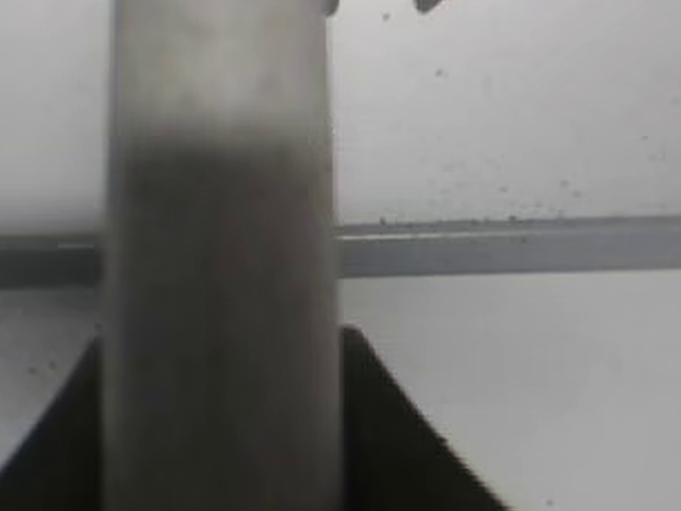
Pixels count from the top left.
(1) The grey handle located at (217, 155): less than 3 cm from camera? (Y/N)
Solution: N
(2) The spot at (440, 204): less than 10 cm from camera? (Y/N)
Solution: N
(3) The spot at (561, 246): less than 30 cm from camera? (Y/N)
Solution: Y
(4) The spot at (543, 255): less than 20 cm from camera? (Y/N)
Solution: Y
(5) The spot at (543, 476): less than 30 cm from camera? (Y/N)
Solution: Y
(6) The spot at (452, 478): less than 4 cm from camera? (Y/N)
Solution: N
